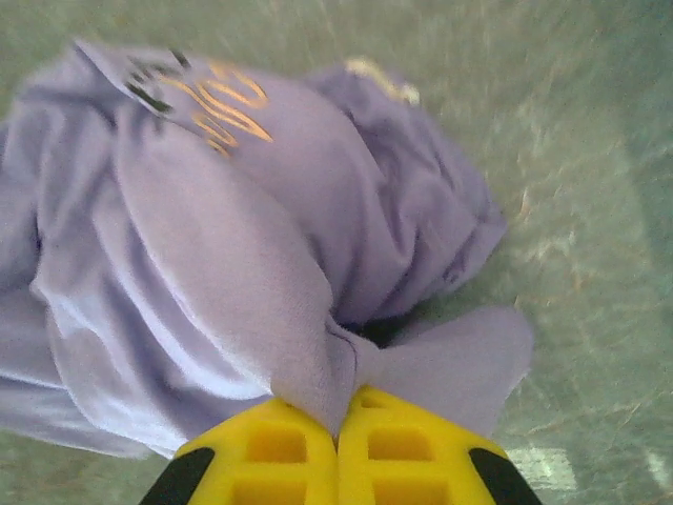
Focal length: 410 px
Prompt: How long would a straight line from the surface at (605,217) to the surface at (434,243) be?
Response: 90 millimeters

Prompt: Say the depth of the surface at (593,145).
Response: 208 millimeters

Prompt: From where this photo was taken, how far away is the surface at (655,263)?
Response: 202 millimeters

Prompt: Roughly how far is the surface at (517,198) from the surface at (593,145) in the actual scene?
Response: 44 millimeters

